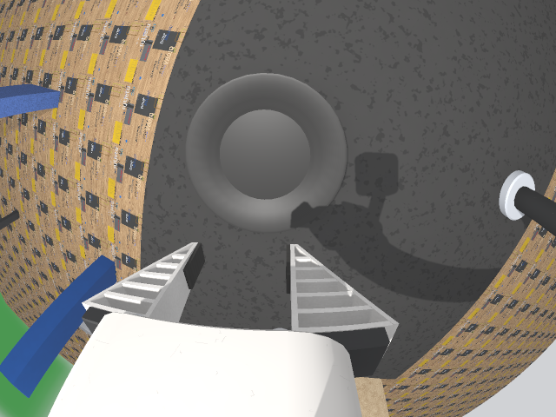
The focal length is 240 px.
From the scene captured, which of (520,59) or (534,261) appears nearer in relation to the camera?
(520,59)

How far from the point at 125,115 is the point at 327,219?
1.07m

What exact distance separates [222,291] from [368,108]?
379 millimetres

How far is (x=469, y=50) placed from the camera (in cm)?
21.7

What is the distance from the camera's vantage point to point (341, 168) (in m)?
0.29

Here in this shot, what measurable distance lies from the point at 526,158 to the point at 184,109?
0.57 metres

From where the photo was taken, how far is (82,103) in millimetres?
904

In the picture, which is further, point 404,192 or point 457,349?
point 457,349

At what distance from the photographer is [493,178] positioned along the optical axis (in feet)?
0.93

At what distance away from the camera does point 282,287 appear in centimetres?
39.8

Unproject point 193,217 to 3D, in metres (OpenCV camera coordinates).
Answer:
(-0.132, 0.014, 0.363)

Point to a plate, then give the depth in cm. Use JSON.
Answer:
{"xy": [266, 153], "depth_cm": 31.0}

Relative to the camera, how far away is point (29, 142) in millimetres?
1020

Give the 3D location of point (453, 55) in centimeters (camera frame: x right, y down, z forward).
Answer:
(23.9, -21.6, 22.7)

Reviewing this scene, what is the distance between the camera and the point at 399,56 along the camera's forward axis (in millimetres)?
243

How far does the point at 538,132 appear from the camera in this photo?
0.772ft

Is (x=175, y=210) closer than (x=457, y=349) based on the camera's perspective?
Yes

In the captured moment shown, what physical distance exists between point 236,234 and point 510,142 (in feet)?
1.57
